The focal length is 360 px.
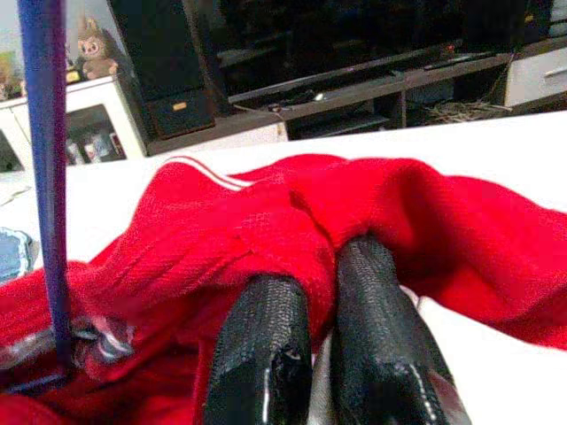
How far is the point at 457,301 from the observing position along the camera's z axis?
98mm

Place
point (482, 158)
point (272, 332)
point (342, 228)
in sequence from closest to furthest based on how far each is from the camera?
point (272, 332) < point (342, 228) < point (482, 158)

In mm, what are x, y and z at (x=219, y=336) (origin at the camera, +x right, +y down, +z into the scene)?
(-12, 23, 66)

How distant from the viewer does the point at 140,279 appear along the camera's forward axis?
0.082 meters

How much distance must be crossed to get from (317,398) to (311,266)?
26mm

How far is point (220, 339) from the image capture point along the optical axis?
0.216ft

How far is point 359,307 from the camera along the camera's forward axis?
0.216 ft

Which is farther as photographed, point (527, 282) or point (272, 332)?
point (527, 282)

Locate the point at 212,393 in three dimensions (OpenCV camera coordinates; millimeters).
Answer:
(-12, 31, 61)

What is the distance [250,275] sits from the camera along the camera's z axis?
0.072 metres

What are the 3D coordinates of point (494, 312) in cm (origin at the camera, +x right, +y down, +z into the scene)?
(5.6, 2.6, 9.3)

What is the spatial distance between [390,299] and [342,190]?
34 millimetres

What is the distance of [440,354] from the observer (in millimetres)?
61

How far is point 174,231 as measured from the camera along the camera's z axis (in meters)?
0.082

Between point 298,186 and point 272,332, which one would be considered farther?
point 298,186

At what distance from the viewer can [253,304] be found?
6.6 cm

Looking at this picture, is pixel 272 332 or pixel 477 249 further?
pixel 477 249

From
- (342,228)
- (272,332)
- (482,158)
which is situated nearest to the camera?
(272,332)

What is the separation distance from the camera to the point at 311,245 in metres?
0.076

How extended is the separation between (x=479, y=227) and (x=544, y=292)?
0.020 m

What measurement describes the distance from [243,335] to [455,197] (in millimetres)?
64

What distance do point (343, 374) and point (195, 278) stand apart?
0.118ft

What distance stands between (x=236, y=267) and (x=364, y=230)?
0.108 ft
